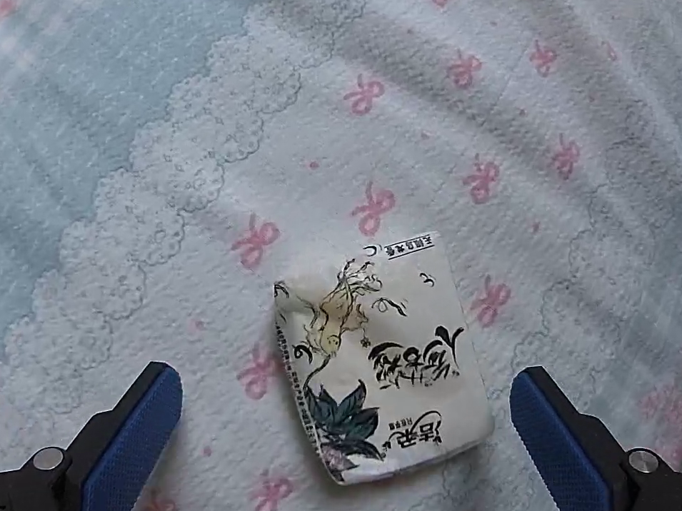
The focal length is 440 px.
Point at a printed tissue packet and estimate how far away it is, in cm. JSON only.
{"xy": [373, 339], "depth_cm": 11.0}
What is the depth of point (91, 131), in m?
0.125
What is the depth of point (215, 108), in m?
0.130
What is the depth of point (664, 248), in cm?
13.3
